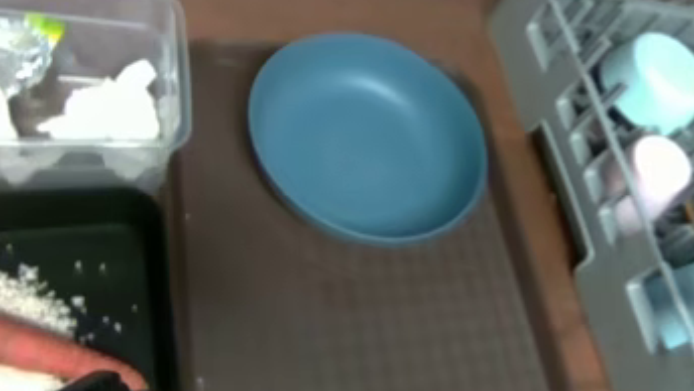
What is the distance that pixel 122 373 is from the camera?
16.69 inches

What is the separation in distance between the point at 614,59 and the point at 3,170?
1.795ft

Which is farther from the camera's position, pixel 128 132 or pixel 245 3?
pixel 245 3

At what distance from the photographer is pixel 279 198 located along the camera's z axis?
20.91 inches

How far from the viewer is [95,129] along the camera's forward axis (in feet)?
1.56

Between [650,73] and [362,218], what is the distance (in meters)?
0.33

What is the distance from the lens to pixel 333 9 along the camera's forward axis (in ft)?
2.15

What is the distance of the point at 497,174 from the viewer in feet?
2.00

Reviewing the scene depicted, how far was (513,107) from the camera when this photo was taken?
66.6 centimetres

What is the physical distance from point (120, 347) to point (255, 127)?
0.18 m

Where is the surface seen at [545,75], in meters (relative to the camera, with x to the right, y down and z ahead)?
(0.195, -0.118, 0.620)

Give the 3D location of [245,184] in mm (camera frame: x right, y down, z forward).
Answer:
(-77, -9, 528)

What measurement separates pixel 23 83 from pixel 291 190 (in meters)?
0.20

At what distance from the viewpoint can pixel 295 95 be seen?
1.868 ft

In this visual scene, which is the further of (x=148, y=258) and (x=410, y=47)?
(x=410, y=47)

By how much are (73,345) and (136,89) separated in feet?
0.59

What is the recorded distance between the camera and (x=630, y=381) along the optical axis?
51.8 centimetres

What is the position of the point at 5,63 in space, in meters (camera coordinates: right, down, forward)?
(-0.219, -0.086, 0.452)

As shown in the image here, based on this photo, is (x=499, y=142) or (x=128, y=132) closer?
(x=128, y=132)

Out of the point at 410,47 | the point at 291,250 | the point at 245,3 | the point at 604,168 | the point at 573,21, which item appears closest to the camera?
the point at 291,250

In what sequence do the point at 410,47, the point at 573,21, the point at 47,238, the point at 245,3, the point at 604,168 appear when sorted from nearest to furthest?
the point at 47,238, the point at 604,168, the point at 245,3, the point at 410,47, the point at 573,21

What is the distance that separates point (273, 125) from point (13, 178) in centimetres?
19.0

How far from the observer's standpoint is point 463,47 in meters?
0.69
